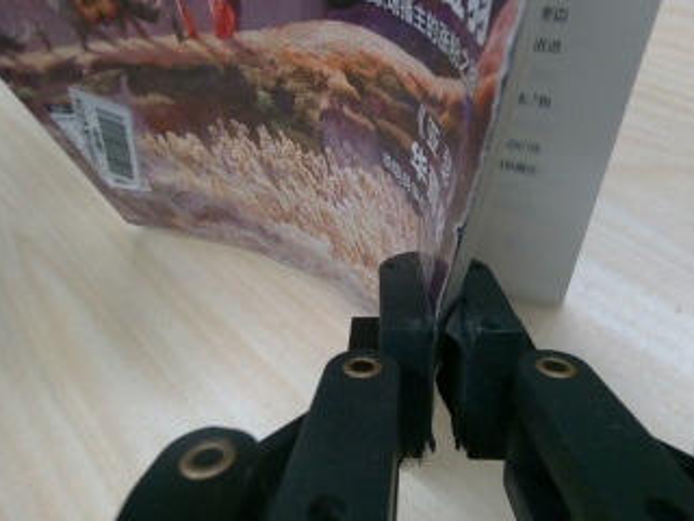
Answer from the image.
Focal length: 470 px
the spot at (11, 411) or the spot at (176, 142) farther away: the spot at (11, 411)
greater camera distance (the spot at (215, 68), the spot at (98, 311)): the spot at (98, 311)
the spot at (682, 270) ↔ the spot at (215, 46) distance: 153mm
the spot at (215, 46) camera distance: 97mm
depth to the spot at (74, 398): 182mm
